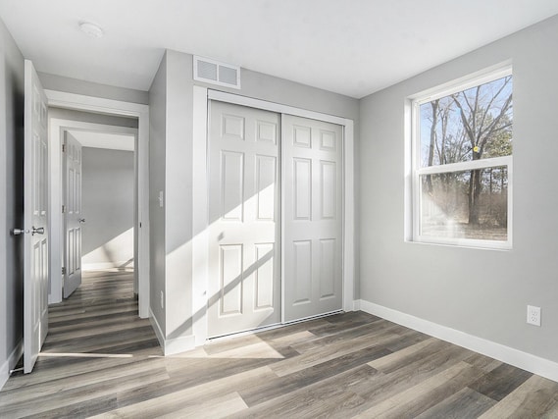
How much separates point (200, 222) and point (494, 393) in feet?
7.65

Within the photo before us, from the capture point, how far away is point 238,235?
114 inches

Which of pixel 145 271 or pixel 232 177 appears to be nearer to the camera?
pixel 232 177

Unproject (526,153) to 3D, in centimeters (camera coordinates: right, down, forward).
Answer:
(173, -39, 219)

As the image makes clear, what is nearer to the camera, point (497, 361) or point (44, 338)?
point (497, 361)

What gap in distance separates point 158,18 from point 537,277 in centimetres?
308

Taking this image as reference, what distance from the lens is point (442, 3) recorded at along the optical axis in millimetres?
1934

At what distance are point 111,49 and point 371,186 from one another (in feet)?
8.79

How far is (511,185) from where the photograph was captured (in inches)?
90.5

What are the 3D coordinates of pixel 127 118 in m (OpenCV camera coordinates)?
(-1.75, -1.06, 3.77)

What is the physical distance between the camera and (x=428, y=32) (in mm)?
2253

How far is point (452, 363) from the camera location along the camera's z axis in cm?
229

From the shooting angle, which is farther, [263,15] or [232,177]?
[232,177]

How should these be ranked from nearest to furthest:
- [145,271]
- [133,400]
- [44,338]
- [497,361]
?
[133,400] → [497,361] → [44,338] → [145,271]

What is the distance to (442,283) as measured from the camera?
2.73 meters

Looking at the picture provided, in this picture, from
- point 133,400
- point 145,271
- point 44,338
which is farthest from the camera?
point 145,271

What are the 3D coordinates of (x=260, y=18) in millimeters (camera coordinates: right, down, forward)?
(-122, -1272, 2134)

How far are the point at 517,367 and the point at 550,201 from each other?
118cm

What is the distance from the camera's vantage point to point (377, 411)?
1.76 metres

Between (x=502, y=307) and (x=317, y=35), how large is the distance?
7.93 ft

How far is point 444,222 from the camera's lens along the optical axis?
2831 millimetres

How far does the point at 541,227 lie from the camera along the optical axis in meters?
2.10

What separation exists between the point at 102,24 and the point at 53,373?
2390 mm
